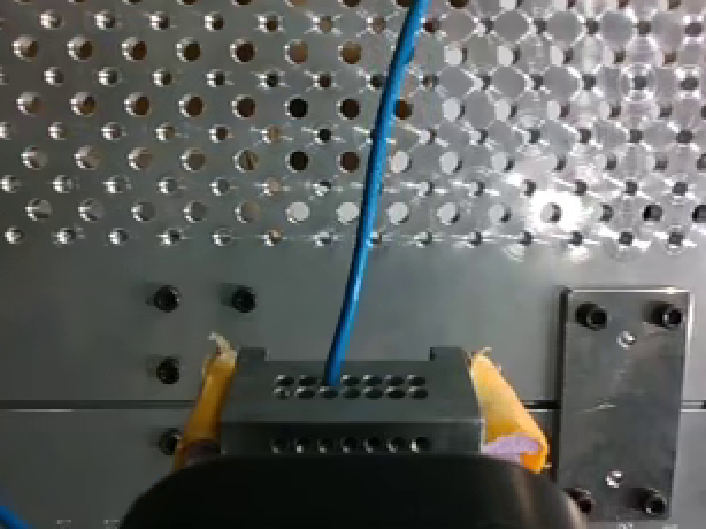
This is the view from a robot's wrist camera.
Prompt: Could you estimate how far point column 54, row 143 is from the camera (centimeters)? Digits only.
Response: 26.4

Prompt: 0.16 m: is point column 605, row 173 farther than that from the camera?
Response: yes

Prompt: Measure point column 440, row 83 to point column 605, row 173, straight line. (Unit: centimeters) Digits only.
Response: 7.4

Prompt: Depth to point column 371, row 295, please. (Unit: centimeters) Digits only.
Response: 27.9

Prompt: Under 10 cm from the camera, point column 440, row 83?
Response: no

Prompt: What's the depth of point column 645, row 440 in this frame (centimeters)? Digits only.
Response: 28.9

